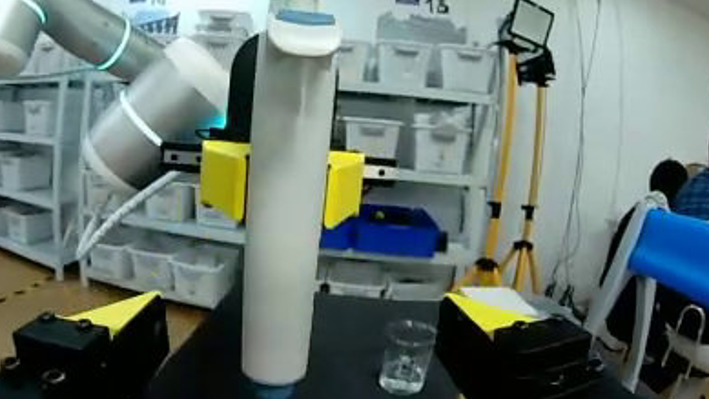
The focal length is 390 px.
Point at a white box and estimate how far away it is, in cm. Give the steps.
Position in the image: (372, 137)
Edge pixels: (347, 134), (397, 140)
Span in the image = √((397 − 347)² + (140 − 134)²) = 50 px
Actual span ≈ 25.3 cm
Distance = focal length × actual span / span in the image = 390 × 25.3 / 50 = 197.3 cm
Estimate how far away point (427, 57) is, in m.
1.837
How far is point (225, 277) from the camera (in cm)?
206.7
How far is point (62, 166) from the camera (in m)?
2.197
